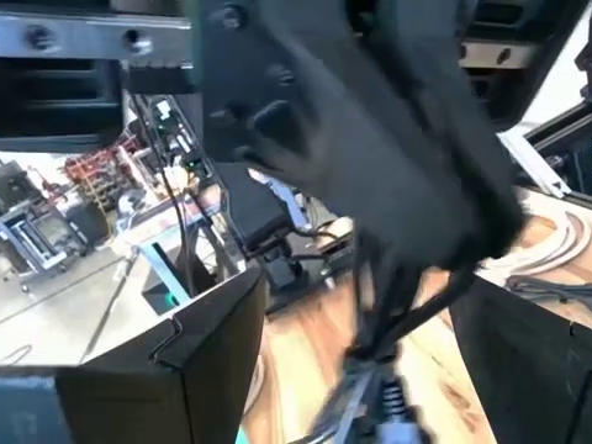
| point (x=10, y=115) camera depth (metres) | 0.11 |
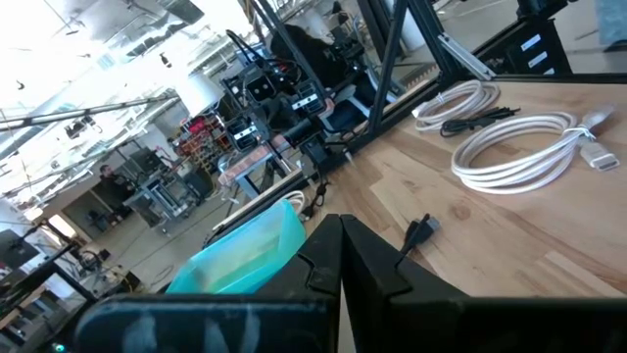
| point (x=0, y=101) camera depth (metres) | 3.83 |
